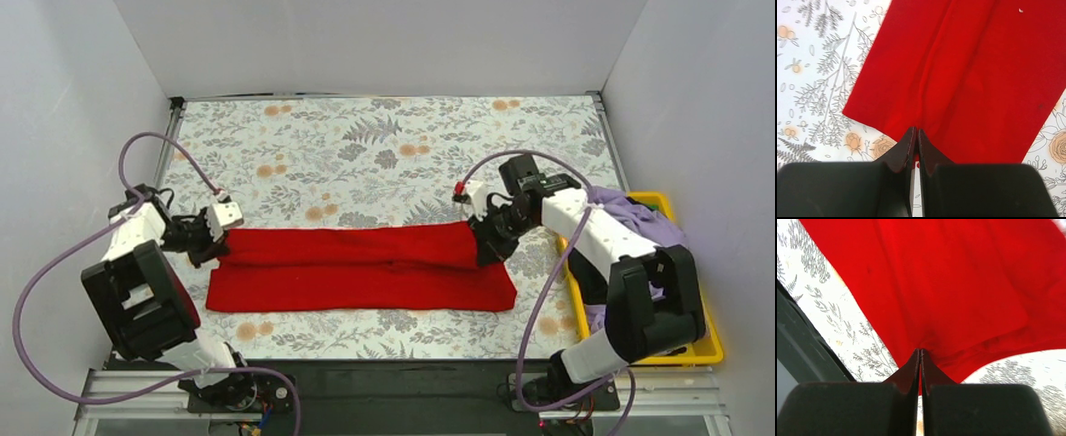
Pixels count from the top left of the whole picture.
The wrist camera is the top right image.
What is the Euclidean distance between the point at (1048, 128) and the red cloth located at (966, 77)?
Answer:
Around 4.1 in, point to point.
At what distance from the camera does the red cloth located at (966, 77) appear?
Answer:
Approximately 7.2 in.
is the point at (922, 82) closer than 4 in to the camera
(yes/no)
Answer:
no
